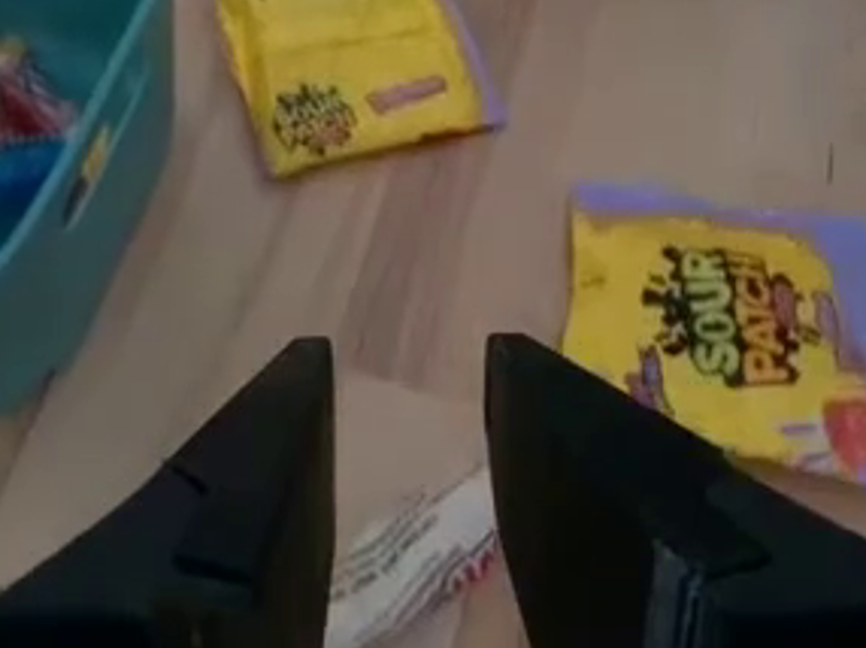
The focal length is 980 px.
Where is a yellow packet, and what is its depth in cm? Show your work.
Position in the image: (349, 46)
Endpoints: (235, 75), (462, 22)
Size in pixels = sqrt((462 - 235)^2 + (75 - 22)^2) = 233 px
Physical size: about 7.2 cm
Distance = focal length * physical size / size in pixels = 980 * 7.2 / 233 = 30.3 cm
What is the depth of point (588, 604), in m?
0.075
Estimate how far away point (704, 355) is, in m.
0.233
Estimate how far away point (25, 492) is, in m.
0.239
